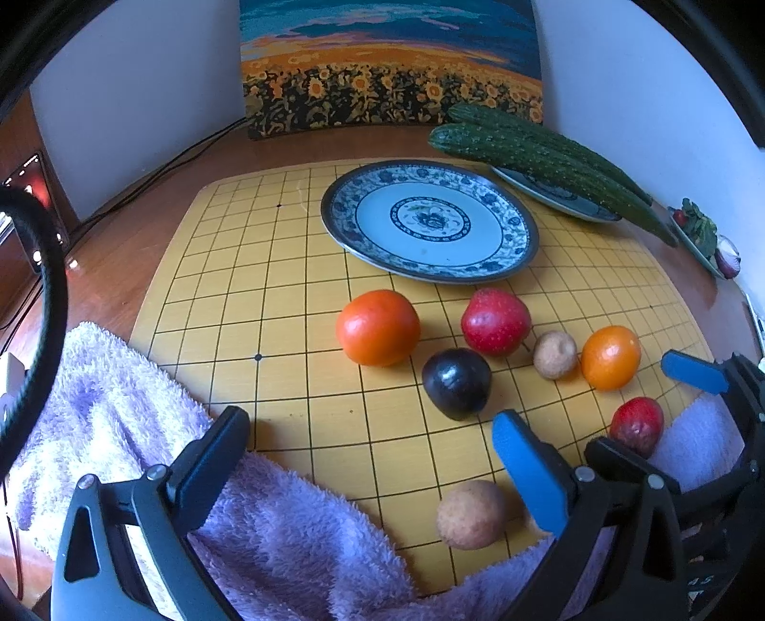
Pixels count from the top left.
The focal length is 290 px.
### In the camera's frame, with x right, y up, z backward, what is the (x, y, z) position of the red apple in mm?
(51, 2, -112)

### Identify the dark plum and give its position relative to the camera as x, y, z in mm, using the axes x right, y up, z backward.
(31, -20, -99)

